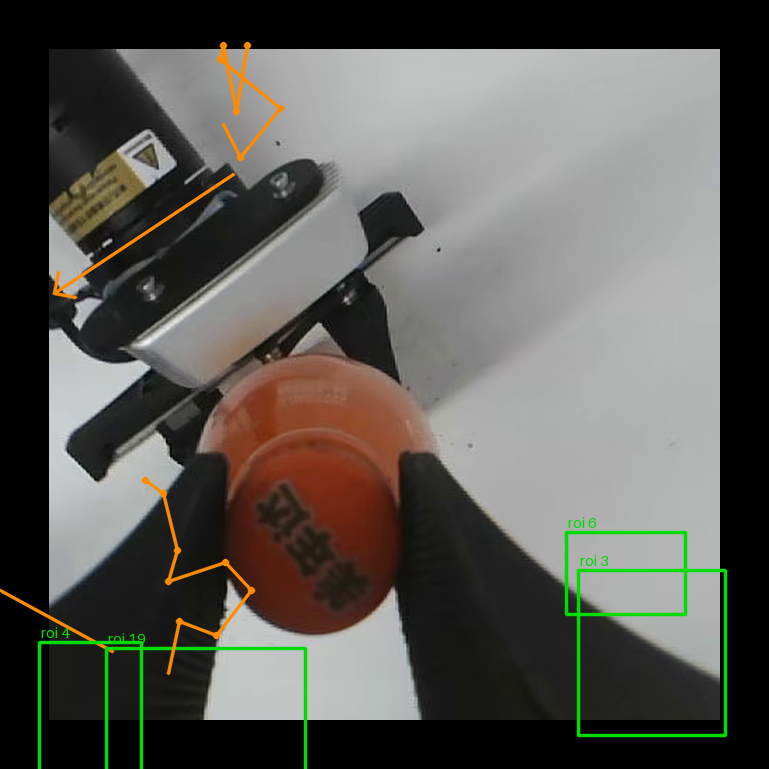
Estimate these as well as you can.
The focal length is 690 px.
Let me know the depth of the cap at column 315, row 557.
approx. 4.1 inches
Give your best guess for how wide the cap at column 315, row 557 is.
approx. 1.0 inches
